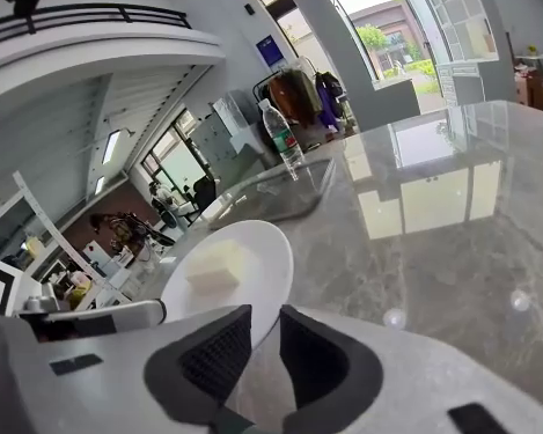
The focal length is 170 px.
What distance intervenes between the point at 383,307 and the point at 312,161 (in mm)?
453

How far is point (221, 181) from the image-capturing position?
3609 mm

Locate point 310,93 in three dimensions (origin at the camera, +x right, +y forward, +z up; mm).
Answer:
(590, 2230, 1813)

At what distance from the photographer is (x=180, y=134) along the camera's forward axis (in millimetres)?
3972

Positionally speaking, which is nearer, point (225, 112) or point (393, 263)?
point (393, 263)

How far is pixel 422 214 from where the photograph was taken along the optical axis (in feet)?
0.602

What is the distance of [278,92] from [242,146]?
43.10 inches

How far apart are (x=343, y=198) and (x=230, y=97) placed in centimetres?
310.8

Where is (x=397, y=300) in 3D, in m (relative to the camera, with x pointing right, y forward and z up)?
(0.115, 0.131, -0.075)

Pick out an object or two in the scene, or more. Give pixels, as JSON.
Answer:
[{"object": "food", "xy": [217, 267]}, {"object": "plate", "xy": [263, 259]}]

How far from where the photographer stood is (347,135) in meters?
2.289

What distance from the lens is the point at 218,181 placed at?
371.3 cm

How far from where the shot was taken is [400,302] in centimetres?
12.8

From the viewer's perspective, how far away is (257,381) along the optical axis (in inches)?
4.74

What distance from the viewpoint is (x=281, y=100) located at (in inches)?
90.18

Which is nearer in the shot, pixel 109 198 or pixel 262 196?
pixel 262 196

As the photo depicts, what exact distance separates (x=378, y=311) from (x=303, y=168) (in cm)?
43.6

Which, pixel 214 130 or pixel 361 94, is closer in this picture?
pixel 361 94
